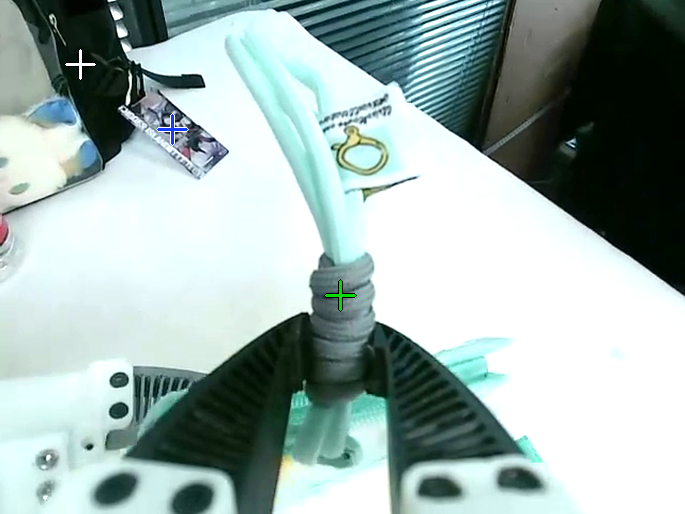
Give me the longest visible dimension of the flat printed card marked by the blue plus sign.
3.6 in

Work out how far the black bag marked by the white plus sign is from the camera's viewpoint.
16.3 in

